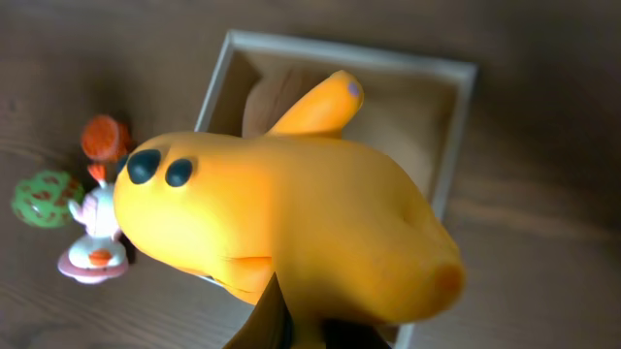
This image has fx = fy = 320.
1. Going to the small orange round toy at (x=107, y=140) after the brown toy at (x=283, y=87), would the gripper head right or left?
Left.
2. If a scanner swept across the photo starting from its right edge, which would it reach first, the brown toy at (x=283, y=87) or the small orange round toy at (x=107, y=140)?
The brown toy.
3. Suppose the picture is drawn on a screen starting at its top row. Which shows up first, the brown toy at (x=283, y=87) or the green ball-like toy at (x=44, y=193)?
The brown toy.
